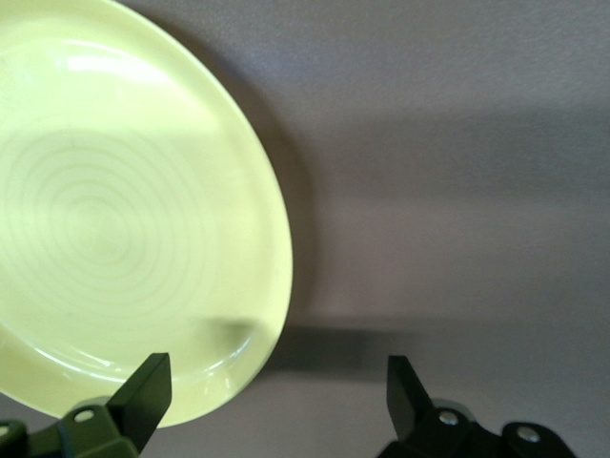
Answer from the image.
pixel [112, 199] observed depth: 0.149m
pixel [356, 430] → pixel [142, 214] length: 0.138m
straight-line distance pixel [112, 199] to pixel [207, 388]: 0.092m
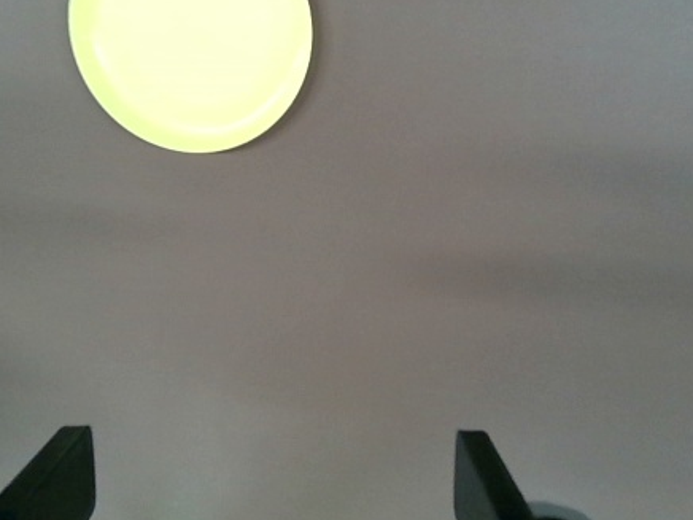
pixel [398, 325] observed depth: 0.561m
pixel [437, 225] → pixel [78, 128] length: 0.310m
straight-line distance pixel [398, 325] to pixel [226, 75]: 0.262m
